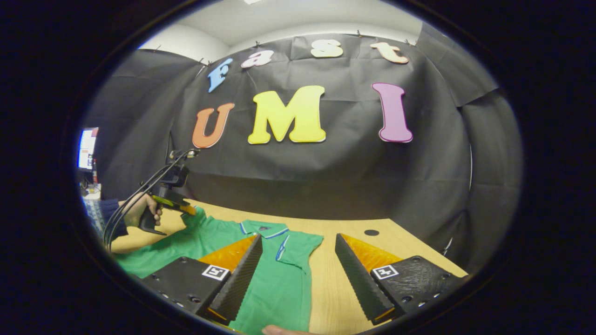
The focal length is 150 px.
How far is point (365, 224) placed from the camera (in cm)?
52.4

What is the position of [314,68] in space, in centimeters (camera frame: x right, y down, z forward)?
(7.7, -62.2, 60.0)

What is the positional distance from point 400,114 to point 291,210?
65.3 cm

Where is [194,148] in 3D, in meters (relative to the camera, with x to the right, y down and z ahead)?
(-0.617, -0.158, 0.705)

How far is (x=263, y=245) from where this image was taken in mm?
360

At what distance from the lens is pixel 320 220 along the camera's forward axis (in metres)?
0.587

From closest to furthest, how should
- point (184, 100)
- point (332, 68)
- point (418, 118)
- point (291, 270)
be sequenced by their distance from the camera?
point (291, 270) → point (418, 118) → point (332, 68) → point (184, 100)

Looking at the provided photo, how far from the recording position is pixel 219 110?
70.6cm

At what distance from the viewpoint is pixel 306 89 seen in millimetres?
590

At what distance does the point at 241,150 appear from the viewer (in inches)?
24.91

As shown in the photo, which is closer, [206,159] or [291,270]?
[291,270]

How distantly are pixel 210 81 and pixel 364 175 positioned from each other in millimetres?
1259

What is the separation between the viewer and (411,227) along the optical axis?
469mm

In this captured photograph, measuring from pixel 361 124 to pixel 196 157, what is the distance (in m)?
0.846

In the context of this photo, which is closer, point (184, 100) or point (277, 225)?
point (277, 225)

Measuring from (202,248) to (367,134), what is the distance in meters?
0.687

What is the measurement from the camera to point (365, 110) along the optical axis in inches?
20.19

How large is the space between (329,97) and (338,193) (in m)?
0.462

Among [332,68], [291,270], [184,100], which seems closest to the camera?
[291,270]

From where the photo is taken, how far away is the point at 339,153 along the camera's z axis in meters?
0.540

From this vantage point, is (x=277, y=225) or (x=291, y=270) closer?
(x=291, y=270)

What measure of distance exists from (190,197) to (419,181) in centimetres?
119.7

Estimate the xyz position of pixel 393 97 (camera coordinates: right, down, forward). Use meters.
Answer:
(0.400, -0.361, 0.464)
